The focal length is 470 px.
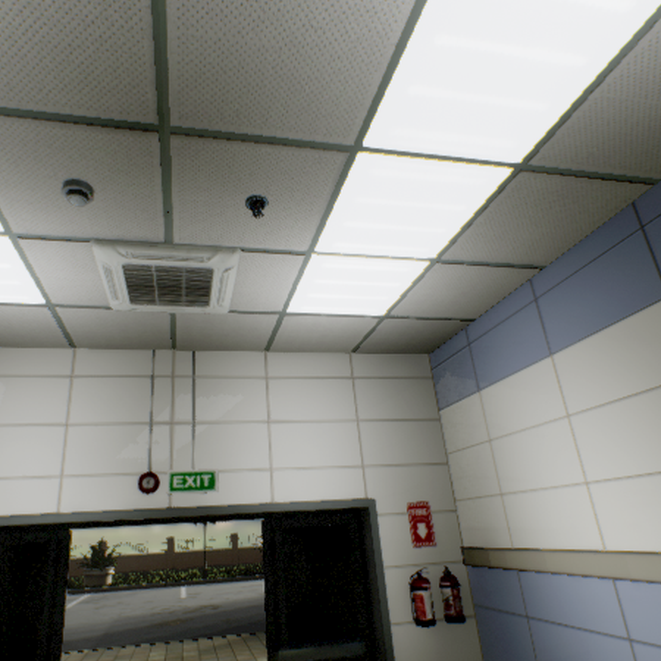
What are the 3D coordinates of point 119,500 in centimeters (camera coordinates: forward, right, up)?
(416, -200, -161)

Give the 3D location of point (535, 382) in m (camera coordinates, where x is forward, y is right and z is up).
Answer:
(4.14, 1.69, -0.46)

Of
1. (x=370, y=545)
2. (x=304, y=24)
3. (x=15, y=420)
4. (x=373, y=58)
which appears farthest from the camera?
(x=370, y=545)

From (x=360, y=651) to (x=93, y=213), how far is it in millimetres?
4460

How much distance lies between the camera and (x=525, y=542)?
4.14 meters

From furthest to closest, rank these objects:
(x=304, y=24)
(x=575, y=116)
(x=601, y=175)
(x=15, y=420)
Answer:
(x=15, y=420), (x=601, y=175), (x=575, y=116), (x=304, y=24)

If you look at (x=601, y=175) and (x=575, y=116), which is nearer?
(x=575, y=116)

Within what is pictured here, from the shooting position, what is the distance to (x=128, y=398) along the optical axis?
4568 mm

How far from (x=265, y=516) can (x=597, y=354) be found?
3.30 meters

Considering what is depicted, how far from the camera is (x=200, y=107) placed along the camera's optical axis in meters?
2.24

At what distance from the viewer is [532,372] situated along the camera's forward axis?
13.7 ft

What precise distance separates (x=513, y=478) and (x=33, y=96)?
14.5ft

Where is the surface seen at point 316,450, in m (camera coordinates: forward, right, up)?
(4.93, -0.17, -1.29)

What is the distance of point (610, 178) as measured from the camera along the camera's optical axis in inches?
124

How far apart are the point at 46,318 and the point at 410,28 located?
3578 mm

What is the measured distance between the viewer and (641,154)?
2.97m

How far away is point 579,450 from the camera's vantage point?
3.68m

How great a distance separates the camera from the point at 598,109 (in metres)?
2.60

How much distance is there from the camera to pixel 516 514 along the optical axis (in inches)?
168

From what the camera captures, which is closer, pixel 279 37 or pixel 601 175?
pixel 279 37

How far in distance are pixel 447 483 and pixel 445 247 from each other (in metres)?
2.81

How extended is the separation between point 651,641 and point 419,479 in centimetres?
235

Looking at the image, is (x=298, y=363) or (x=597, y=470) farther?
(x=298, y=363)
